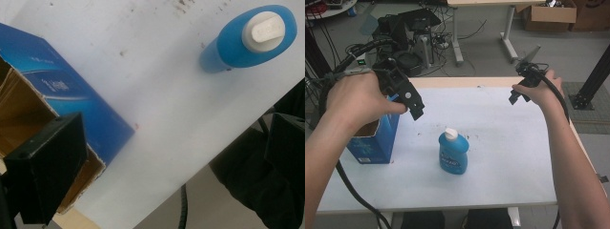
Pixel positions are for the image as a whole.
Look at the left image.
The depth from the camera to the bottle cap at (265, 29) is 0.17 meters.
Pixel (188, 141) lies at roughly 0.39 meters from the camera.
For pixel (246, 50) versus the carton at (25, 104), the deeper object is the carton at (25, 104).
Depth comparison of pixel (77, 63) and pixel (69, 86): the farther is pixel (77, 63).
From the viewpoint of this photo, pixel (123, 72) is 0.38 meters away.
